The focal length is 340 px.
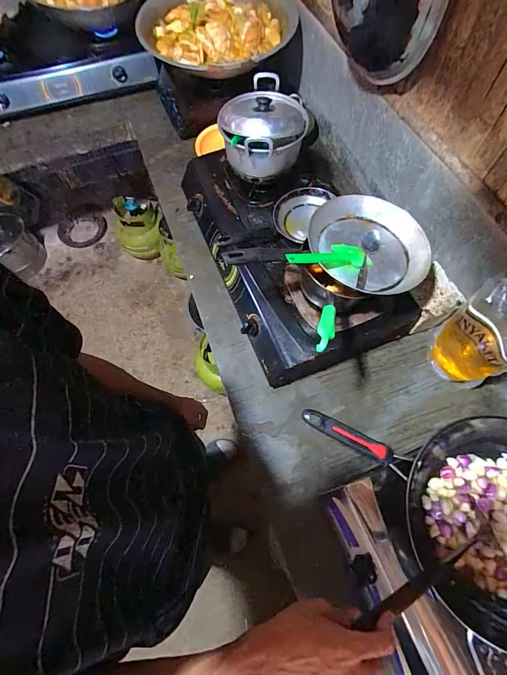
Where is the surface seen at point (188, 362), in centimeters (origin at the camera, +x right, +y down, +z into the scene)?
(-28.9, 11.3, 153.7)

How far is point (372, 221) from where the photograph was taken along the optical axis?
0.75 metres

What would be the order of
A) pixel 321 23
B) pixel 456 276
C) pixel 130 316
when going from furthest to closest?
pixel 130 316, pixel 321 23, pixel 456 276

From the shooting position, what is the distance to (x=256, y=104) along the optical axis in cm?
76.3

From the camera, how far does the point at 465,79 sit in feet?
1.98

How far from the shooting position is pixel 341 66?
88.5 cm

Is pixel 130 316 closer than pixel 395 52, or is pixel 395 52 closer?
pixel 395 52

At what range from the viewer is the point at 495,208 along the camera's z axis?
642mm

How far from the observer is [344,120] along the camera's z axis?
962 mm

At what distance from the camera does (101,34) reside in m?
1.00

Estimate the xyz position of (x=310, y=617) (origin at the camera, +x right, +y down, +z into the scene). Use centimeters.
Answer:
(6.2, 30.3, 37.1)

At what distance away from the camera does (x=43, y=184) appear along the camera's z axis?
1657 mm

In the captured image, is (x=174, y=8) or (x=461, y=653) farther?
(x=174, y=8)

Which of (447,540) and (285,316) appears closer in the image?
(447,540)

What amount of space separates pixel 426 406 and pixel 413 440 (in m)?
0.09

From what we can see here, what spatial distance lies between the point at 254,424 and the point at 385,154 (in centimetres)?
75.9

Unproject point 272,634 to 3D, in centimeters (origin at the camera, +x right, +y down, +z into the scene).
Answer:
(2.0, 31.1, 35.9)

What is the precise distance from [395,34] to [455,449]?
776 mm

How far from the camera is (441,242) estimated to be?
2.605 ft

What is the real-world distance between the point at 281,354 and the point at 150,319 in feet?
3.23

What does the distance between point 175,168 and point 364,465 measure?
100.5cm

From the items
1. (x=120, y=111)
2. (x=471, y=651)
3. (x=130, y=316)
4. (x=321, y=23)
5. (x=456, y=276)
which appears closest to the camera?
(x=471, y=651)

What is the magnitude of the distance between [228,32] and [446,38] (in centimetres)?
58.6
